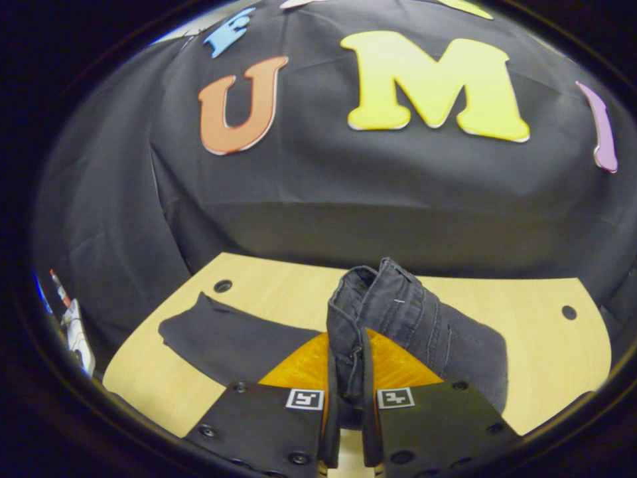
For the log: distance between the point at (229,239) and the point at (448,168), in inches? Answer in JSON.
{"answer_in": 23.2}
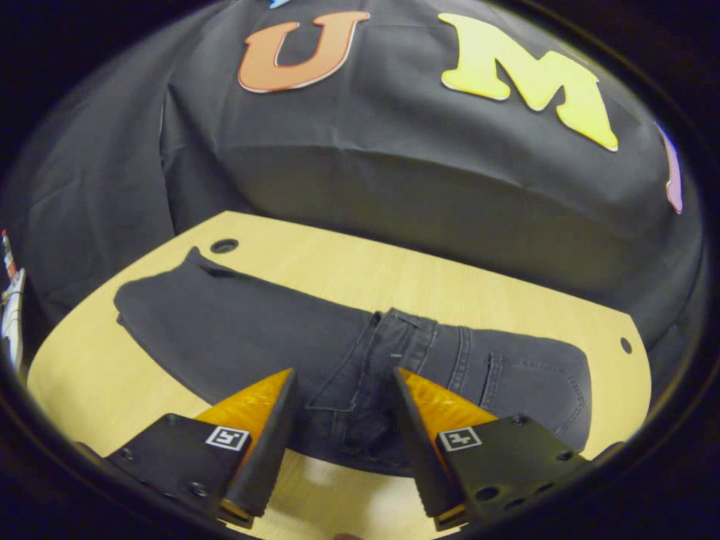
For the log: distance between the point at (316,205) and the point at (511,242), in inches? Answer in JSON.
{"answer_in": 14.8}
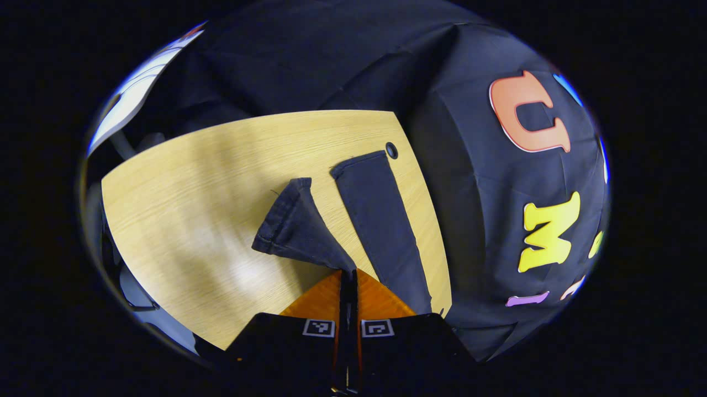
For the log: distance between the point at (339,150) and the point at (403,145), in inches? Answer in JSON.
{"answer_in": 11.2}
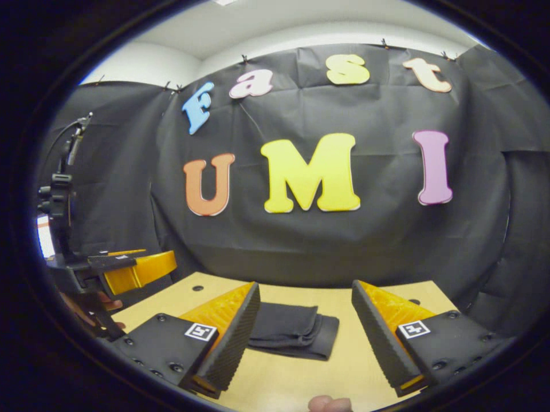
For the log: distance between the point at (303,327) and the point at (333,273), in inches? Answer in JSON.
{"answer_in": 11.9}
